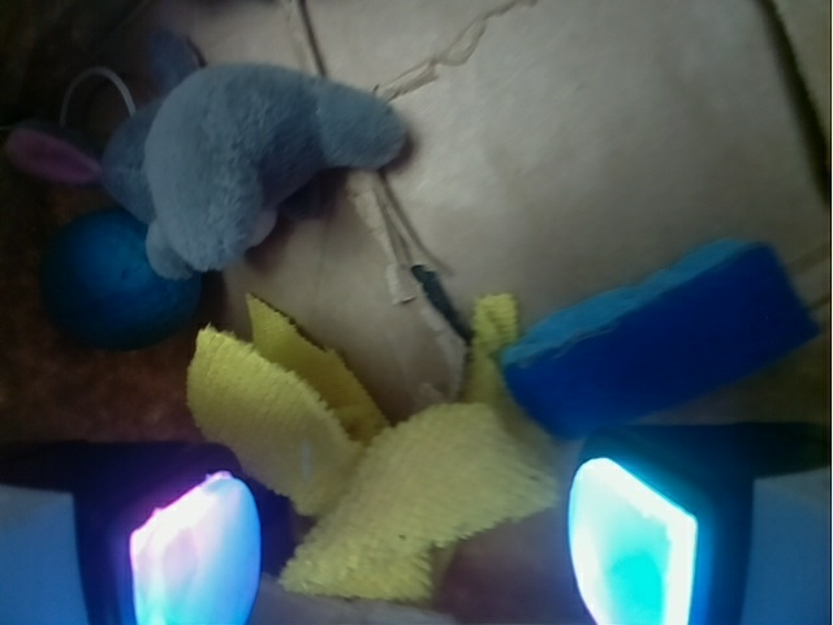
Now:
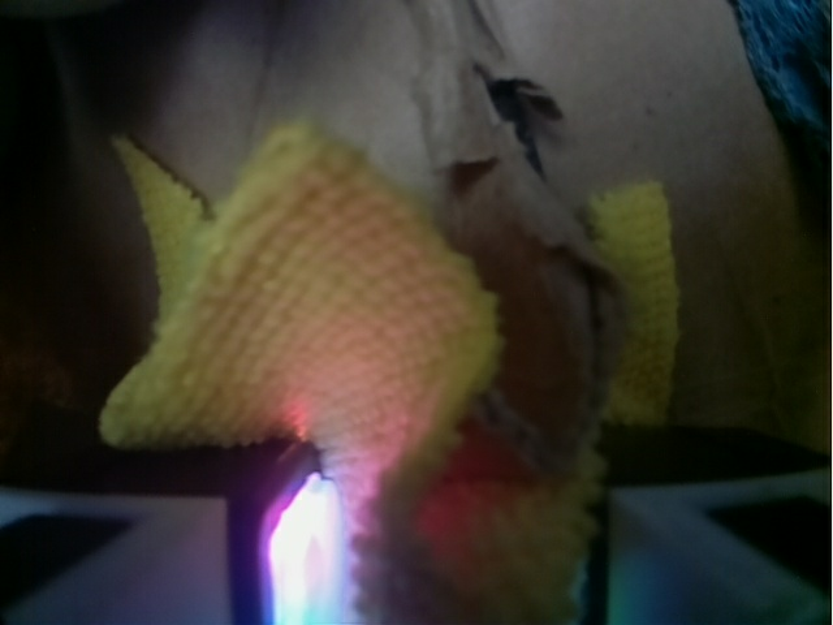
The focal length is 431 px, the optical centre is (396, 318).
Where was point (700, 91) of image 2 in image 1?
[502, 255]
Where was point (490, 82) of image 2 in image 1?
[409, 268]
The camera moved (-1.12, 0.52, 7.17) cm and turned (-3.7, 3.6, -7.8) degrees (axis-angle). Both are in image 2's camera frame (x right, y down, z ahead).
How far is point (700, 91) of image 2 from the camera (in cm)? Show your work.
Match in image 1: (502, 255)
Lens distortion: too large to triangulate
Depth ≈ 4.6 cm
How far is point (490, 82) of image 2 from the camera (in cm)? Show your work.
Match in image 1: (409, 268)
Lens distortion: small
Corrected for the turn = (409, 268) rotated by (3.7, -3.6, 7.8) degrees = (391, 240)
Parallax in y = 240 - 82 = 158 px
Pixels from centre = 240 - 318 = -78 px
Depth = (focal length * move down - pixels from centre * move ahead) / parallax = (431 * 0.52 - (-78) * 7.17) / 158 = (224.12 - (-559.26)) / 158 = 783.38 / 158 = 5.0 cm
